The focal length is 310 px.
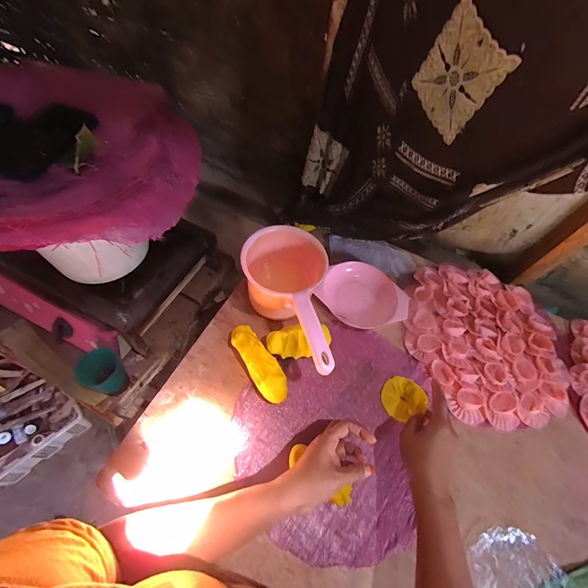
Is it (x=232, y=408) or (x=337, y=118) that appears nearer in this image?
(x=232, y=408)

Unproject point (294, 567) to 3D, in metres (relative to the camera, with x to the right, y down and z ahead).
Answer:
(0.000, 0.359, 0.408)

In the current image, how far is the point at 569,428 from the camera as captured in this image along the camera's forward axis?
0.540m

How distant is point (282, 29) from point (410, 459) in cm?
81.9

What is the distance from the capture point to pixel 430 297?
0.643 metres

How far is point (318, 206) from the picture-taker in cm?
74.7

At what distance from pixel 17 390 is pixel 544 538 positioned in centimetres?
160.5

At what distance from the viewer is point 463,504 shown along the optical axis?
0.473 metres

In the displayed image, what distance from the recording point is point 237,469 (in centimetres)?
45.3

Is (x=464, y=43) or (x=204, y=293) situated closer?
(x=464, y=43)

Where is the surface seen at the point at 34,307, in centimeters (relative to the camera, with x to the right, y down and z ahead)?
(-60.2, 3.2, 72.0)

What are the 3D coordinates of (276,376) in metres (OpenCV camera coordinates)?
(-0.028, 0.128, 0.483)

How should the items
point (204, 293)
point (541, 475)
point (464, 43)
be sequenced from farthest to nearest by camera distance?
point (204, 293)
point (541, 475)
point (464, 43)

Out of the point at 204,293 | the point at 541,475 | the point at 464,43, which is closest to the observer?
the point at 464,43

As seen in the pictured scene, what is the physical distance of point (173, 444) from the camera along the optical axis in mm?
463

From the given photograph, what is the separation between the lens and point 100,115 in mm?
542

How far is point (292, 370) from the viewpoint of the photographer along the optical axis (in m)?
0.537

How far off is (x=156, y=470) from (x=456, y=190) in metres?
0.677

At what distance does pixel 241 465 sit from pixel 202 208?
2.588 feet

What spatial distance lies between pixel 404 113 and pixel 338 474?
0.558 metres

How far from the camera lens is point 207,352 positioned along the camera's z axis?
1.752 feet

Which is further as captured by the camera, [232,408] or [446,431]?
[232,408]

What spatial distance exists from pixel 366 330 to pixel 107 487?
471mm
